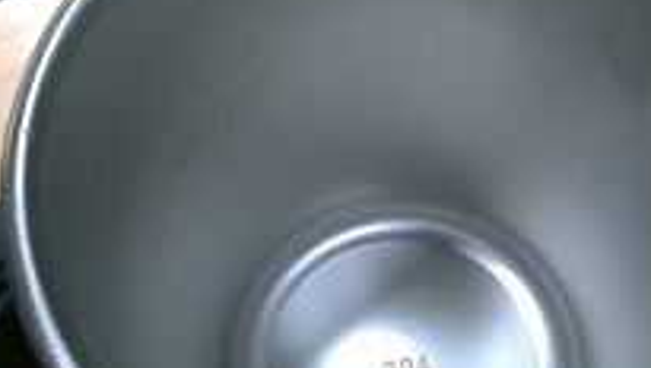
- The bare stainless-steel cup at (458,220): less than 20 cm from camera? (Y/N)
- Y.
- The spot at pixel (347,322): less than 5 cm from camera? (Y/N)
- N.
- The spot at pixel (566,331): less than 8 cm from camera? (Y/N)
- N.
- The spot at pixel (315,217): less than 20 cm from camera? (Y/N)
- Y.
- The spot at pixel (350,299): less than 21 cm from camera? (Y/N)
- Y.
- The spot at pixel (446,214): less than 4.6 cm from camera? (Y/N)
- N.
